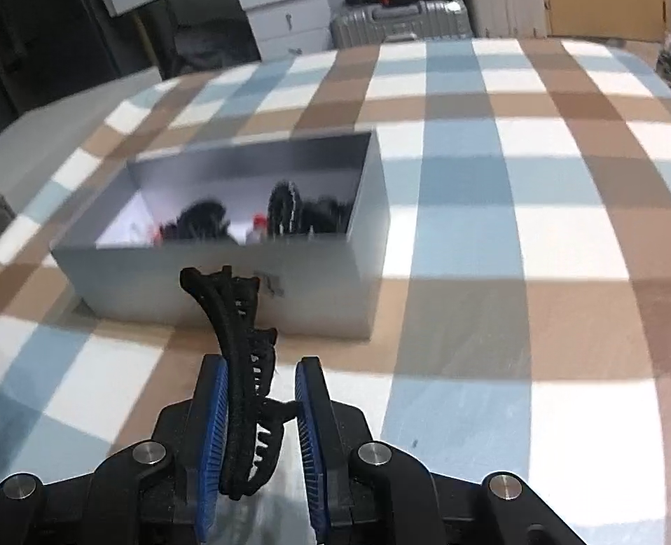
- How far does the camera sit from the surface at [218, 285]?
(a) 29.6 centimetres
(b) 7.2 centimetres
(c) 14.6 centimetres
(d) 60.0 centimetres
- c
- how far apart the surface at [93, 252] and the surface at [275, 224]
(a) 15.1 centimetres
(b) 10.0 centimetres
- b
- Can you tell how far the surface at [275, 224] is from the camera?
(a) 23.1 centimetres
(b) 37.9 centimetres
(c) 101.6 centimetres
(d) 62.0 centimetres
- a
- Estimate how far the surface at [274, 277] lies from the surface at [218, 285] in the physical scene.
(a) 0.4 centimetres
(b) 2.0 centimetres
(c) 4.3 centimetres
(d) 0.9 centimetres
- c
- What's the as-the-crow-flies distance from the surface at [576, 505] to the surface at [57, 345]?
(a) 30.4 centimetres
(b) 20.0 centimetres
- a
